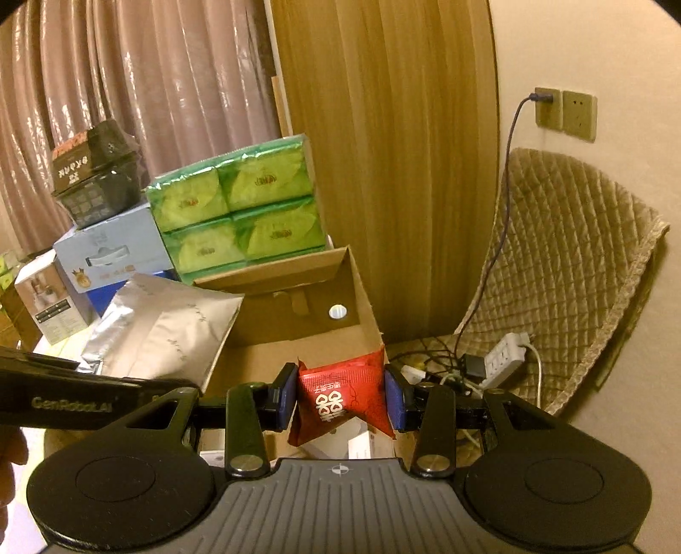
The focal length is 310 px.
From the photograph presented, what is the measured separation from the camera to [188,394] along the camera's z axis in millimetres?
85

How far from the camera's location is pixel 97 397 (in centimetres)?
8.6

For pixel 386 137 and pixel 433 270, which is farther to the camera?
pixel 433 270

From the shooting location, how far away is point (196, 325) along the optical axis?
18.7cm

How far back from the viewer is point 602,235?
0.380 m

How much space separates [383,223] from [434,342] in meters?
0.357

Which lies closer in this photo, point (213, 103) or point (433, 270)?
point (433, 270)

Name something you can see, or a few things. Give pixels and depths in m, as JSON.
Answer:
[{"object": "small red packet", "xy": [341, 394], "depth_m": 0.124}, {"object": "silver foil pouch", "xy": [170, 333], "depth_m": 0.172}, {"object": "quilted chair", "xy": [566, 264], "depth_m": 0.481}, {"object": "power strip", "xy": [507, 354], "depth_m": 0.613}]

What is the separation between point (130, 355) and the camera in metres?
0.148

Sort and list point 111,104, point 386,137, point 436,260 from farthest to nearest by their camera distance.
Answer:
point 111,104, point 436,260, point 386,137

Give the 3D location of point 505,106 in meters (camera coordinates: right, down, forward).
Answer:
(0.406, -0.459, 0.601)

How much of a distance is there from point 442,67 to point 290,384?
0.744 metres

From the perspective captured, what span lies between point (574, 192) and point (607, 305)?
8.11 inches

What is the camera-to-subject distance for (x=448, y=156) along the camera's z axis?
686mm

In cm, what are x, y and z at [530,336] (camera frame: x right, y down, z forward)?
(41.9, 9.0, 60.3)

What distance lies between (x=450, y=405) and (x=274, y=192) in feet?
1.412

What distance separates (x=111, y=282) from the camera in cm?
52.0

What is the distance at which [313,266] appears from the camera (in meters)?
0.399
